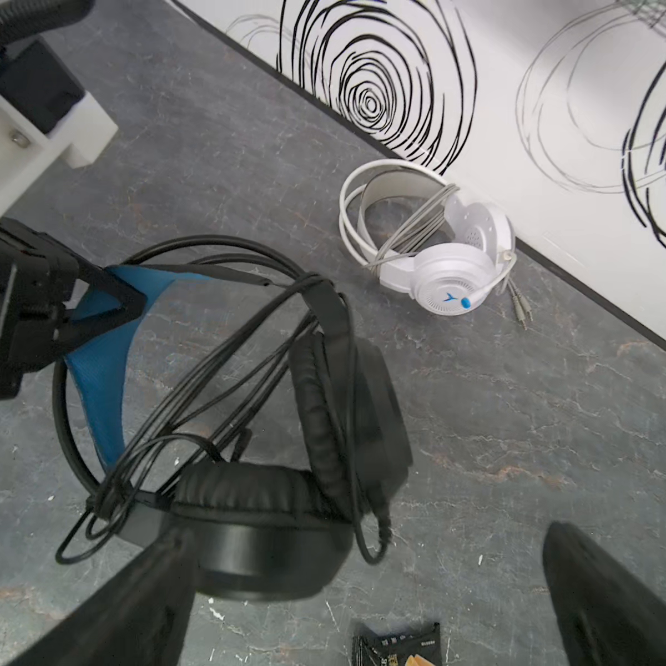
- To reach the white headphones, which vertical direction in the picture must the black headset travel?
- Up
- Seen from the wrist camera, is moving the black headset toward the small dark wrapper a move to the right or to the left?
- Right
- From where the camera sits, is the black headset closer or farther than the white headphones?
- Closer
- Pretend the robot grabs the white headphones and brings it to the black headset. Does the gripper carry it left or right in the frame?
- Left
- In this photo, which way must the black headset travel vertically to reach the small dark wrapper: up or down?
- Down
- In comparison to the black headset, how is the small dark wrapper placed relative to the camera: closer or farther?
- Farther
